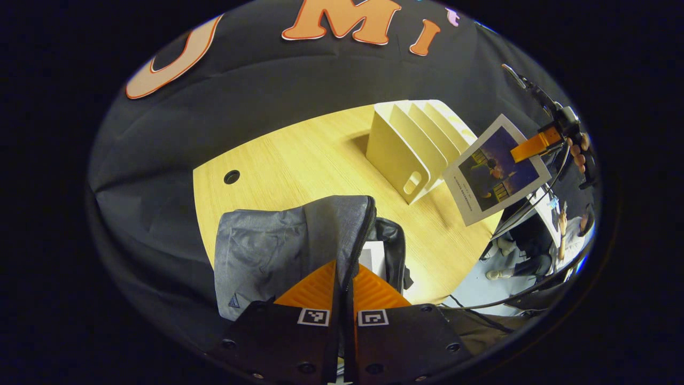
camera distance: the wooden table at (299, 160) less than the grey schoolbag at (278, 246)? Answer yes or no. No.
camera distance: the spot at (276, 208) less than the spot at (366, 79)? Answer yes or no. Yes.
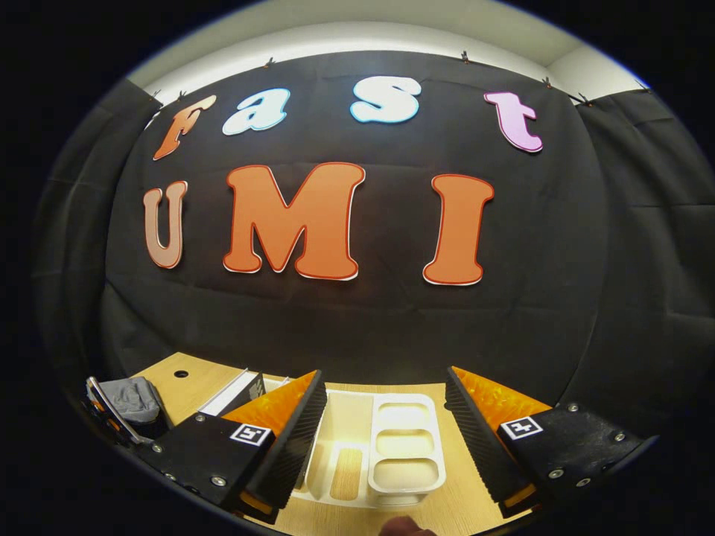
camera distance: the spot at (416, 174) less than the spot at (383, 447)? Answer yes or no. No.
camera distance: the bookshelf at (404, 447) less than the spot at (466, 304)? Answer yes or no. Yes.
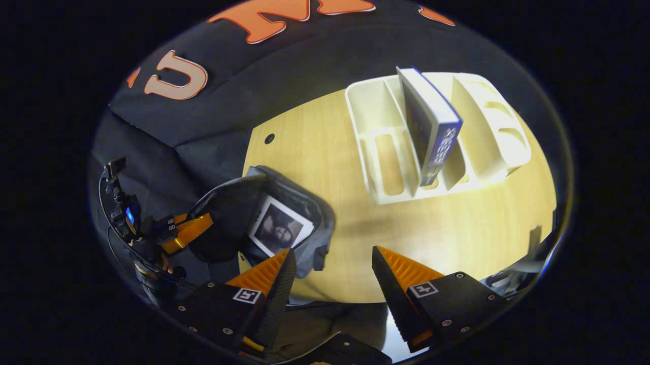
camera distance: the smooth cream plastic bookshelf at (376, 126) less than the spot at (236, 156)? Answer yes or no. Yes.
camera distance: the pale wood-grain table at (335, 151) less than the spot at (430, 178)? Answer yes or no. No.
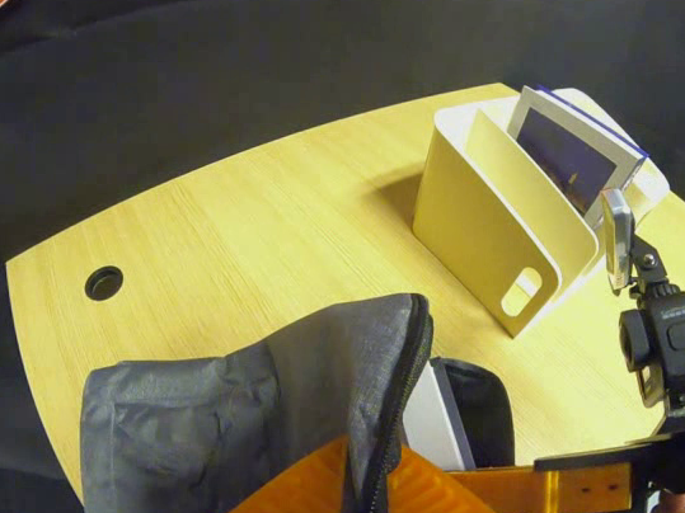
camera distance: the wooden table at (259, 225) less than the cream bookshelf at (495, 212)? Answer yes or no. No.
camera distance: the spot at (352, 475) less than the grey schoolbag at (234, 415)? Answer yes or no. Yes.
